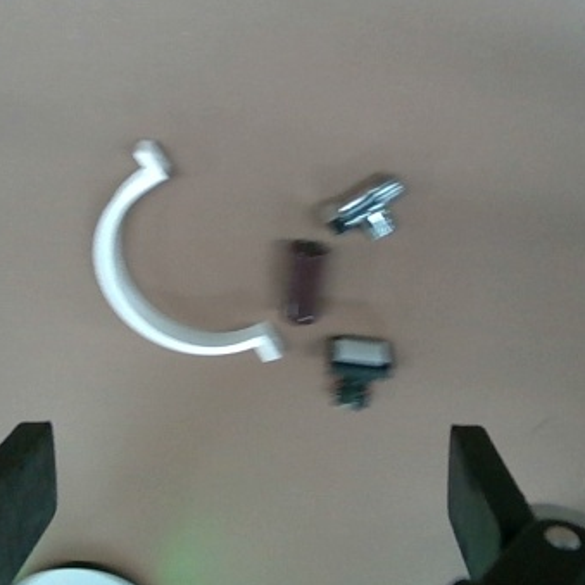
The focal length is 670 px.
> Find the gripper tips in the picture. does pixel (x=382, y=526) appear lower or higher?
lower
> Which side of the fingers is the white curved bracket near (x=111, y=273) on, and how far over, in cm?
13.3cm left
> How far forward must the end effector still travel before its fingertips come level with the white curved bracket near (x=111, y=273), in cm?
~35.9cm
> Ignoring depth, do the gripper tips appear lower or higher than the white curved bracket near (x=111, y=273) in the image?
lower
